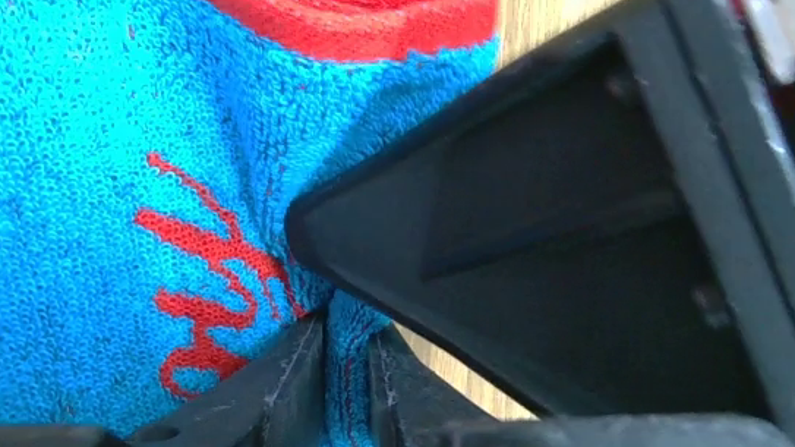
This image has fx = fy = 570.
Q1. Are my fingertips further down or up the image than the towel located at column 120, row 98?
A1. down

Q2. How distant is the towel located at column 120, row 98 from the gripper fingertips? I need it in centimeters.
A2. 7.6 centimeters

